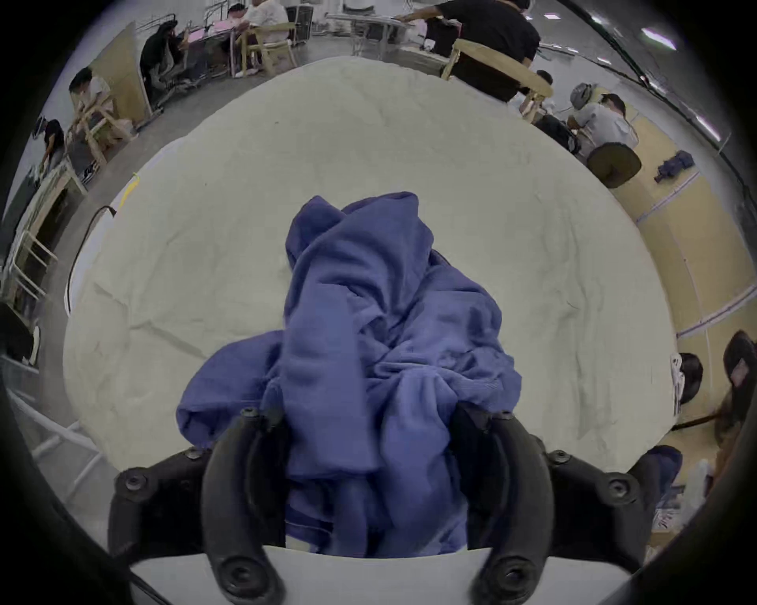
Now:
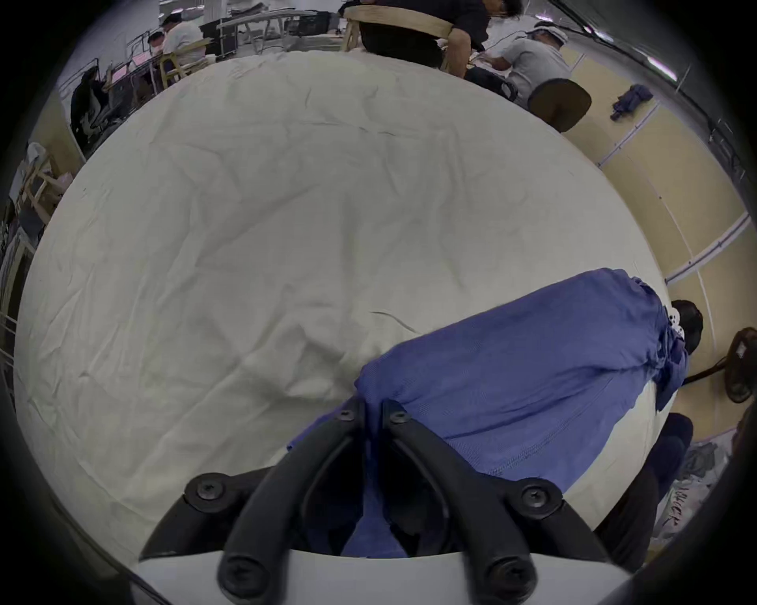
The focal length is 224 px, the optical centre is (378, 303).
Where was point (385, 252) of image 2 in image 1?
[563, 278]
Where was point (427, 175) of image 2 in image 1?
[566, 241]
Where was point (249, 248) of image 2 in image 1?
[524, 260]
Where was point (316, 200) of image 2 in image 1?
[538, 244]
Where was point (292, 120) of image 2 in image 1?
[499, 175]
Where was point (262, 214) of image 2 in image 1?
[522, 244]
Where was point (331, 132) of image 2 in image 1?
[524, 196]
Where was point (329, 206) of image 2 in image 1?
[543, 249]
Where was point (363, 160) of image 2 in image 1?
[544, 225]
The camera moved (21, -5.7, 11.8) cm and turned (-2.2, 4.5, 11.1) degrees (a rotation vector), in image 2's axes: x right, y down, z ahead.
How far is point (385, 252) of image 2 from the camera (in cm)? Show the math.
In image 1: (563, 278)
Lens distortion: too large to triangulate
Depth ~ 12.8 cm
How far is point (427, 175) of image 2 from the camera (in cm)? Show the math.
In image 1: (566, 241)
Lens distortion: too large to triangulate
Depth ~ 16.4 cm
